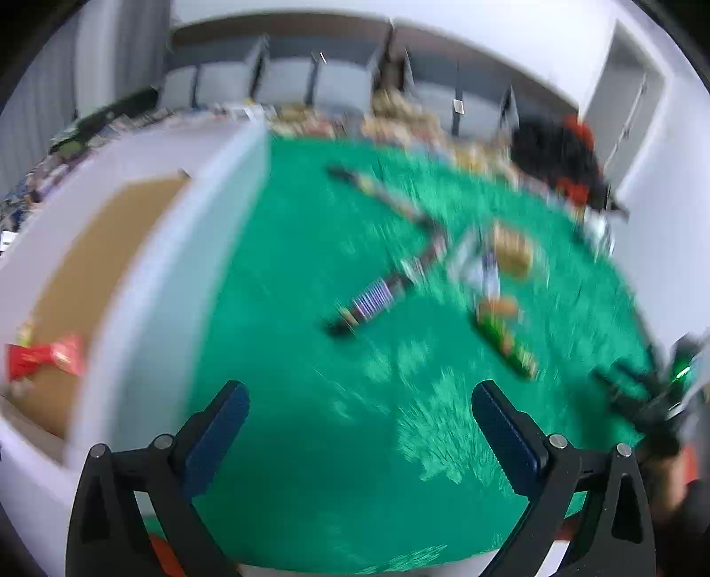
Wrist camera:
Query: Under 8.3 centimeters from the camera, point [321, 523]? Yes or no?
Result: No.
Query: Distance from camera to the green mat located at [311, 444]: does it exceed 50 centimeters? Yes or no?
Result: No.
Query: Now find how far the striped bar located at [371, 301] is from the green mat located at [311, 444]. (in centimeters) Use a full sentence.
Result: The estimated distance from the striped bar located at [371, 301] to the green mat located at [311, 444] is 14.4 centimeters.
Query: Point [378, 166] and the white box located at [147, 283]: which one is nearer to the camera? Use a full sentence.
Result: In the depth comparison of point [378, 166] and the white box located at [147, 283], the closer one is the white box located at [147, 283].
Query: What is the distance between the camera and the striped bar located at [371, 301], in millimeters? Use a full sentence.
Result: The estimated depth of the striped bar located at [371, 301] from the camera is 266 millimeters.
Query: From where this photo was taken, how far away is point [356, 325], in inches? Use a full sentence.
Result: The distance between the lens and point [356, 325] is 10.0 inches.
